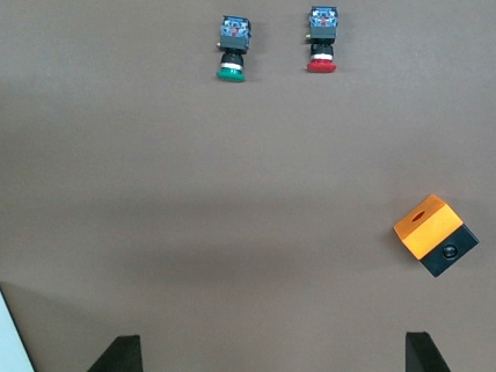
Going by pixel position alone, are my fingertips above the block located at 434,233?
No
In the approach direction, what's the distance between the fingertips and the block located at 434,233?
37.9 cm
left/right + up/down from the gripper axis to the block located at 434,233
Right: 17.3 cm; down: 5.3 cm
